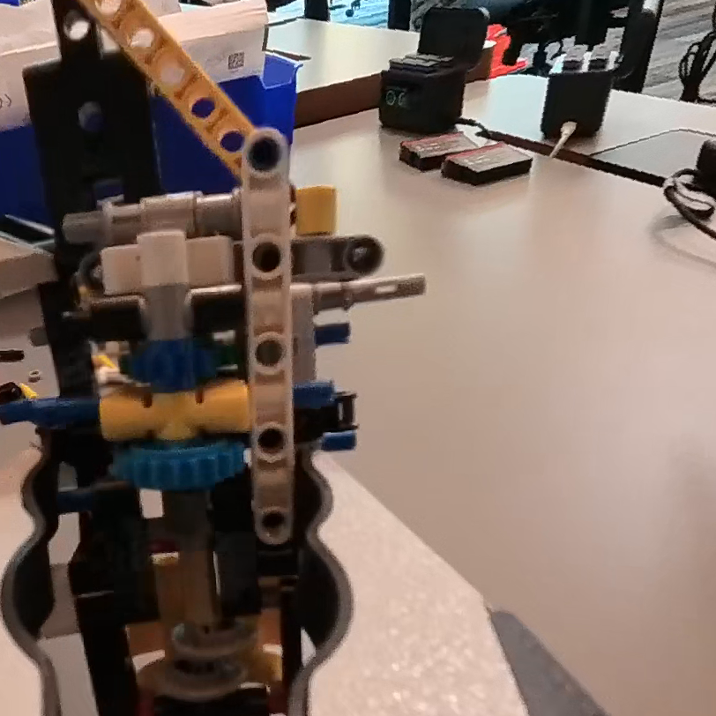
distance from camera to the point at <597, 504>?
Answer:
~307 millimetres
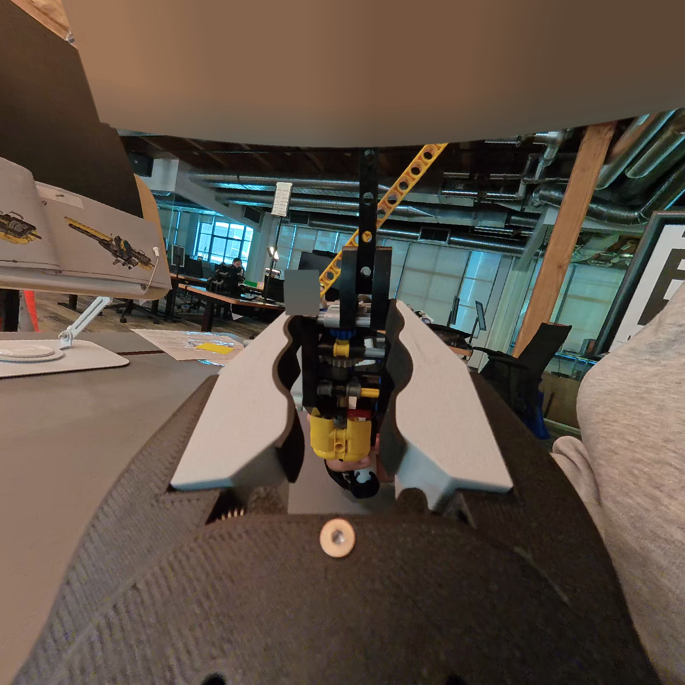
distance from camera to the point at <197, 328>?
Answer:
~4258 millimetres
